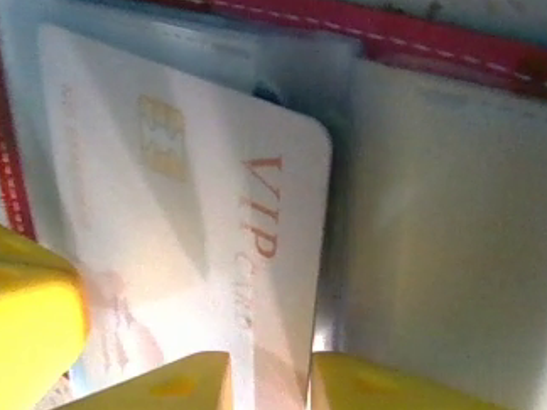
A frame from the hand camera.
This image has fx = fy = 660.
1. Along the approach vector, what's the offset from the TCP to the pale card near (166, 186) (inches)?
0.7in.
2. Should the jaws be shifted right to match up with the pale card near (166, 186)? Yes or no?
No.
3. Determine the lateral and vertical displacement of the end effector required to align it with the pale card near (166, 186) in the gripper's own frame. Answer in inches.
0.6in to the left, 0.9in up.
